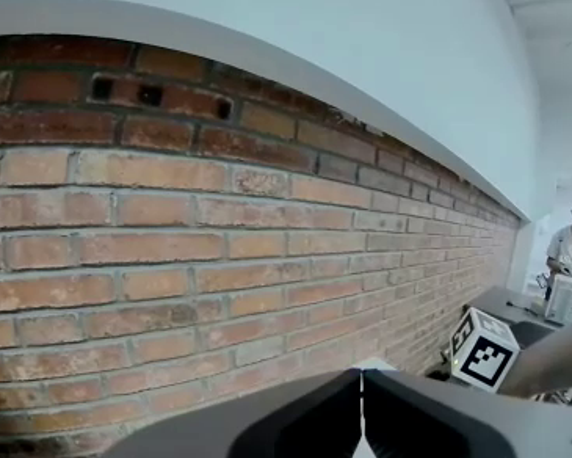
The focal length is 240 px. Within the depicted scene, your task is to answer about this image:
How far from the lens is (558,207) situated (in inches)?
71.40

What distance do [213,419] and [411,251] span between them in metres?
0.81

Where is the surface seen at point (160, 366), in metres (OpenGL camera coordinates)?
(-0.244, -0.241, -0.394)

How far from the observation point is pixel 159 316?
1.286 feet

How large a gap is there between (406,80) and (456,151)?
0.29 metres

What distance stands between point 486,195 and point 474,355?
4.476 ft

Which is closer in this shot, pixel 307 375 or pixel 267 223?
pixel 267 223

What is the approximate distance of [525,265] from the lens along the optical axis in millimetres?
1815

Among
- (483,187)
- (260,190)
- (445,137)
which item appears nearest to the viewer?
(260,190)

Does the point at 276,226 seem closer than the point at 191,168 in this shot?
No

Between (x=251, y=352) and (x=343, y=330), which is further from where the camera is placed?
(x=343, y=330)

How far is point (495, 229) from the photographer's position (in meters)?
1.31

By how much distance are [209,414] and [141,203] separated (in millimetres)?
375

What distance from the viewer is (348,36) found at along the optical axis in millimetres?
333

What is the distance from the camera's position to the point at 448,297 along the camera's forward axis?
986mm

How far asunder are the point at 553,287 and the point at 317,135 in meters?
1.55

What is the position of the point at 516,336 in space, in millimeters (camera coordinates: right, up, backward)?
(1152, -543, -761)

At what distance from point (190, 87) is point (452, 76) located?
2.098ft

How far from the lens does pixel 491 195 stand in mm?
976

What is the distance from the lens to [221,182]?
1.392 feet

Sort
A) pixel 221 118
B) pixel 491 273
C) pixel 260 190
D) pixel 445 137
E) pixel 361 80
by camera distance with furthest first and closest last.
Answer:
pixel 491 273 → pixel 445 137 → pixel 260 190 → pixel 221 118 → pixel 361 80

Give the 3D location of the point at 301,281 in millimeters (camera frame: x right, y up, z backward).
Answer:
(33, -118, -528)

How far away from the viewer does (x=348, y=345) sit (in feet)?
2.08
